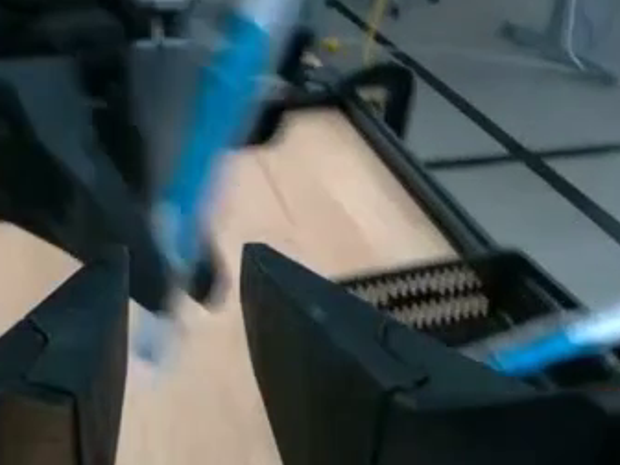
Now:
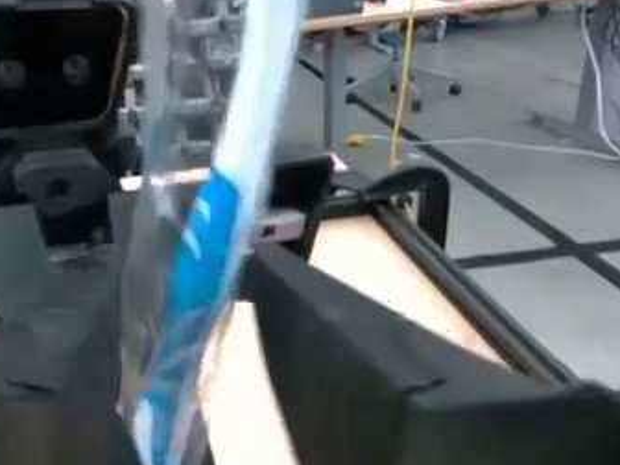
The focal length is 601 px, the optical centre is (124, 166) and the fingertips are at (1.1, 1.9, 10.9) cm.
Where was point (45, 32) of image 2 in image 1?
out of view
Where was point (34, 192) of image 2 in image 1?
[64, 49]
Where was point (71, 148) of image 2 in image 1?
[95, 11]
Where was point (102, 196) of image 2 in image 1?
[117, 55]
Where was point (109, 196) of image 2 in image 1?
[125, 54]
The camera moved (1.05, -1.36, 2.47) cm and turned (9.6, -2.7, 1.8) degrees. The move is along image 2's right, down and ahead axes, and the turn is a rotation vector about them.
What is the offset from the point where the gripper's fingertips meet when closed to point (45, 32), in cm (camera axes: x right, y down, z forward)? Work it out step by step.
Match in image 1: out of view, so can't triangulate
Estimated depth: about 15.7 cm
Right of the camera = (x - centre x) * depth / focal length = (45 - 124) * 15.7 / 601 = -2.1 cm
Down from the camera = (y - centre y) * depth / focal length = (32 - 166) * 15.7 / 601 = -3.5 cm
Offset = (right, down, depth) - fingertips = (-2.1, -3.5, 15.7) - (1.1, 1.9, 10.9) = (-3.2, -5.4, 4.8) cm
Between the fingers? no
